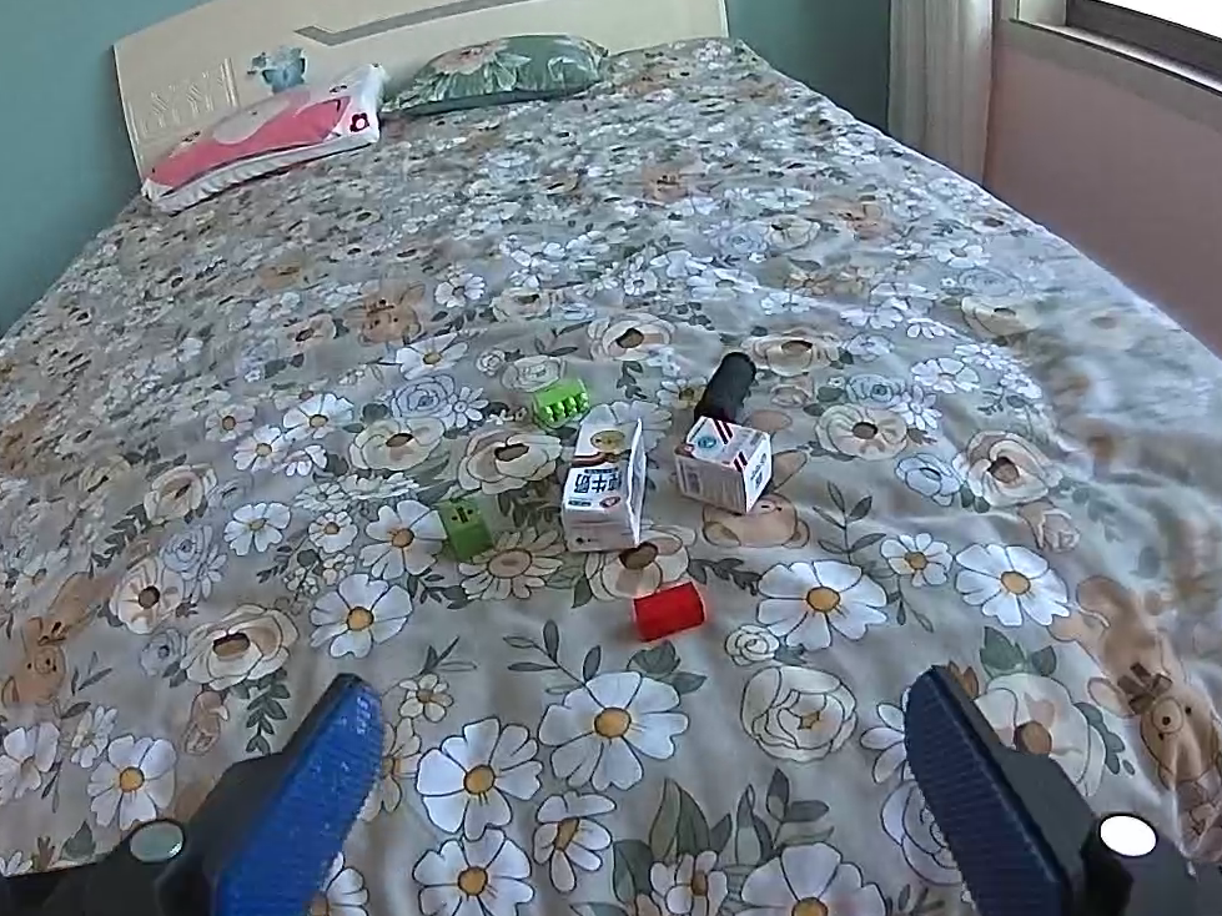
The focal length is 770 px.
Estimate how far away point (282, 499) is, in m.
0.61
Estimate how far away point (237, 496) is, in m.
0.62
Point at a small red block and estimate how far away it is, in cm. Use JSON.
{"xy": [665, 613], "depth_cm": 46.9}
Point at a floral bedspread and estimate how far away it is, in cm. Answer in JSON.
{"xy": [617, 855], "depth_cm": 36.3}
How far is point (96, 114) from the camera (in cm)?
169.1
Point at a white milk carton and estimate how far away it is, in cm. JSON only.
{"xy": [611, 472], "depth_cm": 55.4}
